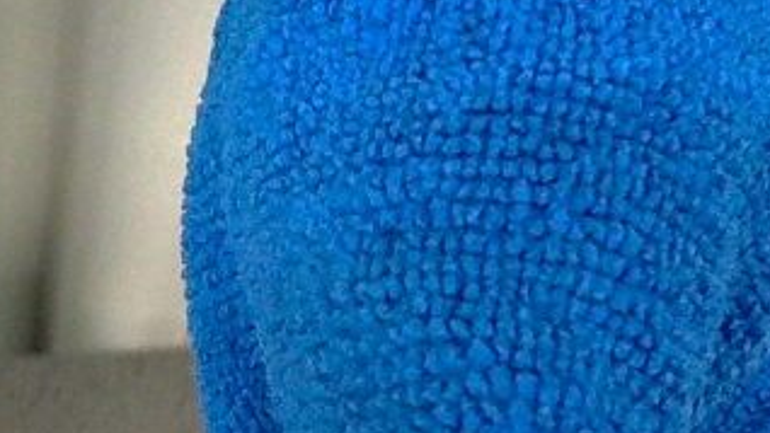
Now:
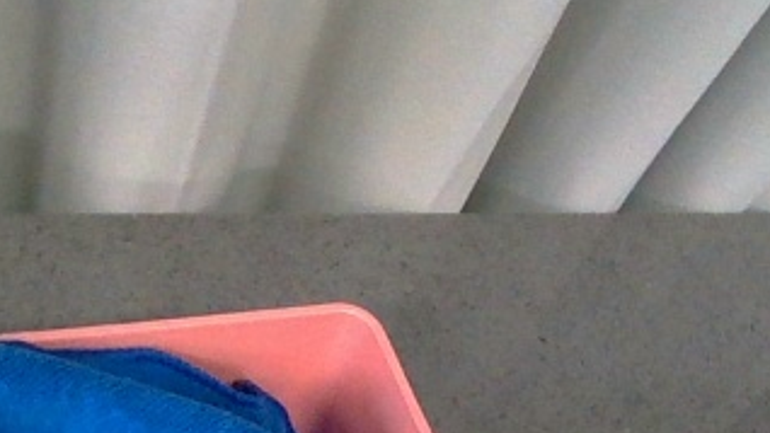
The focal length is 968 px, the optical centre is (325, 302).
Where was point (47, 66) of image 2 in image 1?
[58, 219]
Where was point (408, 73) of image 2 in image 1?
hidden
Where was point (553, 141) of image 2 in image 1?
hidden
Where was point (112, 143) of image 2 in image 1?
[121, 287]
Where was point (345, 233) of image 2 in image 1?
hidden
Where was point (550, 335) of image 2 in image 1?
out of view
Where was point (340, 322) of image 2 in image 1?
out of view
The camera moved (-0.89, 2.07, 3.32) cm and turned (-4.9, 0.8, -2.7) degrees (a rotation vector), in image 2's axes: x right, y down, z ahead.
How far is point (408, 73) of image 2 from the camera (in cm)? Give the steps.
In image 1: hidden, so can't triangulate
Depth ~ 50.7 cm
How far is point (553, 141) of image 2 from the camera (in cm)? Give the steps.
In image 1: hidden, so can't triangulate
Depth ~ 60.3 cm
